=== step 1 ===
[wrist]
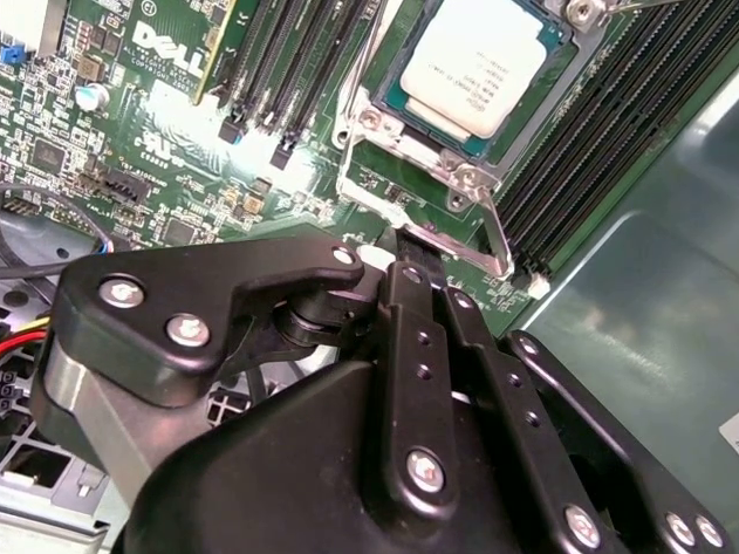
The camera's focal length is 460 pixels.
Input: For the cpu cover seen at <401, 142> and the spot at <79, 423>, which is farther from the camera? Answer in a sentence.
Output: The cpu cover seen at <401, 142> sits farther back.
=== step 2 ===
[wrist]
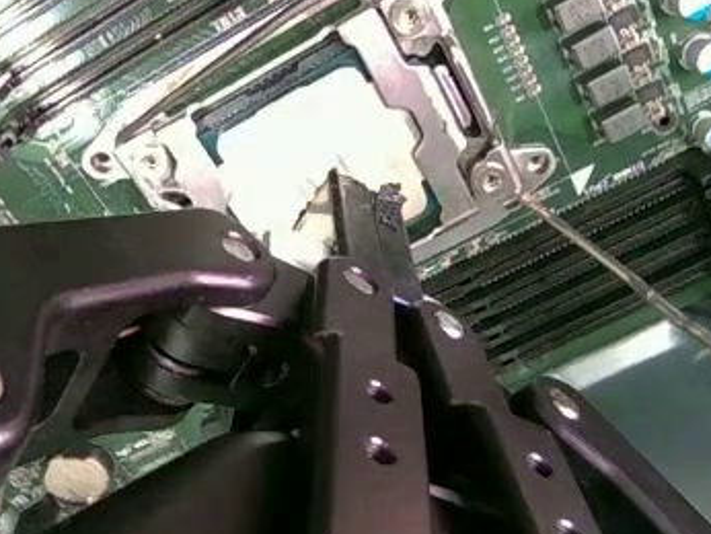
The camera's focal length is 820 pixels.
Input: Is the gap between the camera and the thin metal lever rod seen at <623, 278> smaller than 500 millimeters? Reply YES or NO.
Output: YES.
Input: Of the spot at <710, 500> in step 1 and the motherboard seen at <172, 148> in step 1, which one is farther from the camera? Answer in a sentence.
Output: That would be the motherboard seen at <172, 148> in step 1.
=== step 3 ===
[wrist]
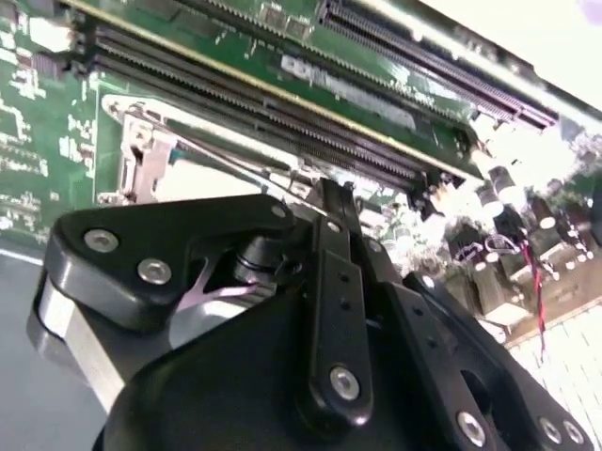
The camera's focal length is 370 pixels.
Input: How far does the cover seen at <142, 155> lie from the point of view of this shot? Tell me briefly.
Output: About 159 millimeters.
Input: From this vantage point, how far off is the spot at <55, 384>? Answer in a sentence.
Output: The depth is 182 millimeters.
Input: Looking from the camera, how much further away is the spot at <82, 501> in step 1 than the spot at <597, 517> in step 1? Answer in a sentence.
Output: It's 113 millimeters deeper.
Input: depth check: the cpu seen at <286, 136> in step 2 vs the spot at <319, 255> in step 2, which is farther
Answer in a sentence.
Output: I think the cpu seen at <286, 136> in step 2.
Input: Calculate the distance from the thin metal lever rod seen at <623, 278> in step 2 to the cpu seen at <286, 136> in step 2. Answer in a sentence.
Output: It comes to 99 millimeters.
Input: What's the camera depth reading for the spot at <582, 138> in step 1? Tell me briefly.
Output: Looks like 188 millimeters.
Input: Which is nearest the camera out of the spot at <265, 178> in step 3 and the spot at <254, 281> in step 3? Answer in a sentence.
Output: That would be the spot at <254, 281> in step 3.
